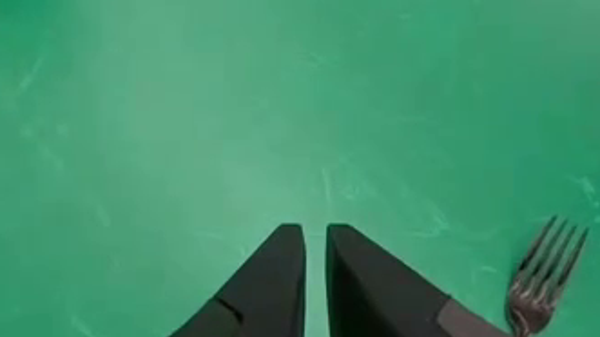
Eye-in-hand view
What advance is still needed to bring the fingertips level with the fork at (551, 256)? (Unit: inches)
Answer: about 5.9 in
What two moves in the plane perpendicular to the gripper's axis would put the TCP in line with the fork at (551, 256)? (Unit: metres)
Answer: 0.129 m to the right, then 0.091 m down
